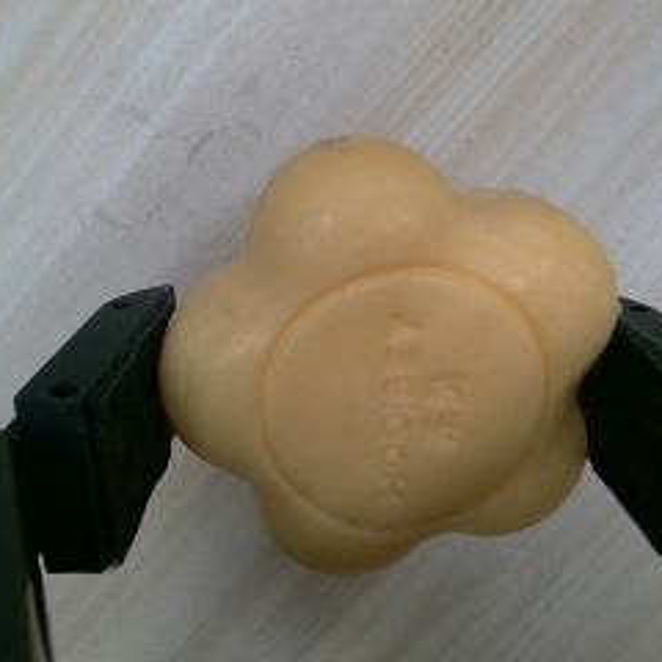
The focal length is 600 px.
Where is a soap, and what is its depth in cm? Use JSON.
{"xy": [384, 346], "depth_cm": 7.5}
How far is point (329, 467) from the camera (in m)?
0.078
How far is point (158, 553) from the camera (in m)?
0.135
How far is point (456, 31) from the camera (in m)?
0.137
